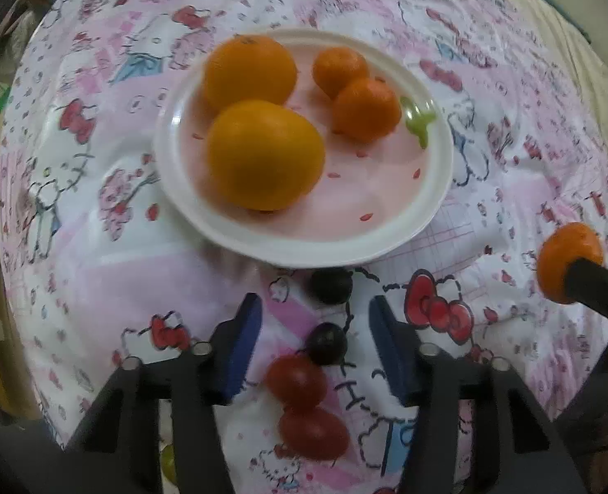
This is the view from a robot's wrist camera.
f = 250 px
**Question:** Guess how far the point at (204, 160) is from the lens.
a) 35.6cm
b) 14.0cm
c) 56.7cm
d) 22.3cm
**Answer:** b

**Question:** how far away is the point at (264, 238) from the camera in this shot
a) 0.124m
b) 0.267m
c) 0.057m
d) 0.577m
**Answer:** a

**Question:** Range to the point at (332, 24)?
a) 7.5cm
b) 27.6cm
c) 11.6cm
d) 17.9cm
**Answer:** d

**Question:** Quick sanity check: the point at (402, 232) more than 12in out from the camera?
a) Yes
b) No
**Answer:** b

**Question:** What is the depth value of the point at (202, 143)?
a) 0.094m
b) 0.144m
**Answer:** b

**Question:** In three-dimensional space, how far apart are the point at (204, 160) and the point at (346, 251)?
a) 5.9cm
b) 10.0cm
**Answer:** b

